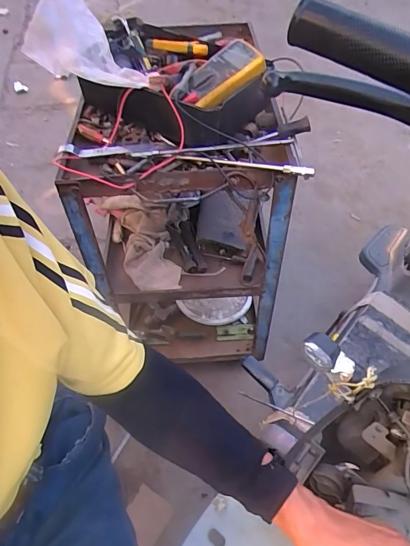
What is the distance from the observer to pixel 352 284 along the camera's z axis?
1383mm

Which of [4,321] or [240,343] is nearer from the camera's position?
[4,321]

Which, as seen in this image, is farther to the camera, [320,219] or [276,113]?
[320,219]

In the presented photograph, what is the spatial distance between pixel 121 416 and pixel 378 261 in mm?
940

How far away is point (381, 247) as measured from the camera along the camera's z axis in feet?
3.81

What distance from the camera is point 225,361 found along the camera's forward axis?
1.11m

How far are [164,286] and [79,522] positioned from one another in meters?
0.51

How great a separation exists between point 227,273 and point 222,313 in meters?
0.31

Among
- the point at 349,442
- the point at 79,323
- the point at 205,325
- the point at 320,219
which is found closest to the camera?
the point at 79,323

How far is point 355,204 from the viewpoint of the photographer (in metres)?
1.59

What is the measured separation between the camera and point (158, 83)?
25.43 inches

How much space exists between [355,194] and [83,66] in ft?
4.01

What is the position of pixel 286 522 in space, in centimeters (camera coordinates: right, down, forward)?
(7.4, 22.7, 35.9)

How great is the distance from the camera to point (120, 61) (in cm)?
70.3

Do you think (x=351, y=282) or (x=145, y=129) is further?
(x=351, y=282)

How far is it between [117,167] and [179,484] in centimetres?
80.5

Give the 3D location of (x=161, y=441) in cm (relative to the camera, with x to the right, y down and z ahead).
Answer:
(-4.6, 17.8, 42.2)

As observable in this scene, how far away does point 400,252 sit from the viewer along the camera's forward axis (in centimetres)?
116.4

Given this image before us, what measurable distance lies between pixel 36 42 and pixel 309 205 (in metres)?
1.18

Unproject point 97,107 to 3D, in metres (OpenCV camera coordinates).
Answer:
(-0.200, -0.309, 0.766)

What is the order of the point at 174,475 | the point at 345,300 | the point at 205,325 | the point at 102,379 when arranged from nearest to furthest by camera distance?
the point at 102,379
the point at 174,475
the point at 205,325
the point at 345,300

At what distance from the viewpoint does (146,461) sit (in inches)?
42.44

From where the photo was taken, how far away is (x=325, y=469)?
1.688 feet
